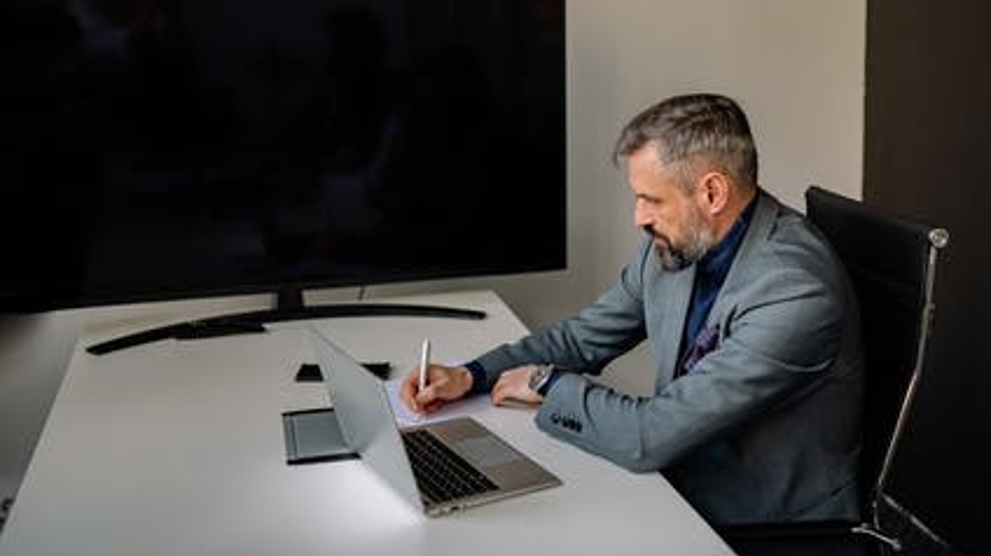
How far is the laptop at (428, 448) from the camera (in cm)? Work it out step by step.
Edges: (309, 346), (560, 484)
True span ≈ 42.3 cm
Span in the image = sqrt((560 - 309)^2 + (484 - 346)^2) = 286 px
Focal length ≈ 1190 px
Depth = focal length * true span / span in the image = 1190 * 42.3 / 286 = 176.0 cm
